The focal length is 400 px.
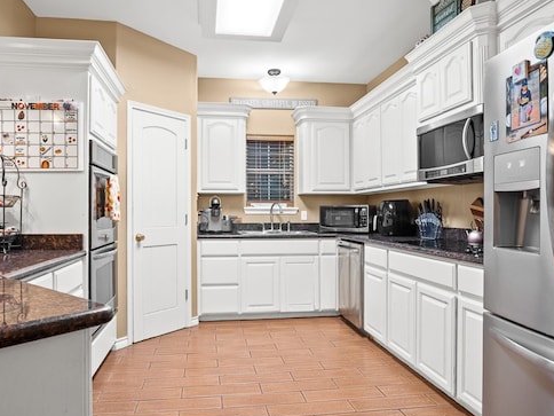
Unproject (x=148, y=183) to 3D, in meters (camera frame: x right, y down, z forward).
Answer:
(-1.15, -0.21, 3.48)

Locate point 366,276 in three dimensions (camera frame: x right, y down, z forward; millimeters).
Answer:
(783, 605, 3520)

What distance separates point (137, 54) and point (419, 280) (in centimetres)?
295

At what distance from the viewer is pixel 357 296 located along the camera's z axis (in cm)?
368

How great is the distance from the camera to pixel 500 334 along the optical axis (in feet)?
5.56

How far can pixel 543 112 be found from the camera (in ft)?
4.88

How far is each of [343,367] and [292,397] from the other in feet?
2.10

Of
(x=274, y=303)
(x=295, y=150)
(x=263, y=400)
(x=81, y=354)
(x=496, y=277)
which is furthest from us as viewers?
(x=295, y=150)

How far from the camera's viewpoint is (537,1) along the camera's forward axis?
84.0 inches

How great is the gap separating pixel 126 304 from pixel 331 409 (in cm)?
193

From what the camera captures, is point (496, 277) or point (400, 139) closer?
point (496, 277)

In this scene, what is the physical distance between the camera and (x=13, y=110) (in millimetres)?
2464

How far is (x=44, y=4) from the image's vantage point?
3.04m

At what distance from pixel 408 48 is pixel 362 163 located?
1.20 meters

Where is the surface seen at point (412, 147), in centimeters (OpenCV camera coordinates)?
(112, -50, 339)

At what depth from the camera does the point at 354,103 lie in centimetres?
485

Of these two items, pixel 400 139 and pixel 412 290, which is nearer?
pixel 412 290

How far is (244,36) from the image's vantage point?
337cm

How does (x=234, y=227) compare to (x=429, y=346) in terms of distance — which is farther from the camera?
(x=234, y=227)

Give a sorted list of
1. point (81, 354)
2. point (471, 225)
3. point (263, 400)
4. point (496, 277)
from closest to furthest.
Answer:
point (81, 354) → point (496, 277) → point (263, 400) → point (471, 225)

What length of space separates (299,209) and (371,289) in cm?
171

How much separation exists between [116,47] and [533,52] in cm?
300

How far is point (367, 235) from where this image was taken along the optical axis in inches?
163
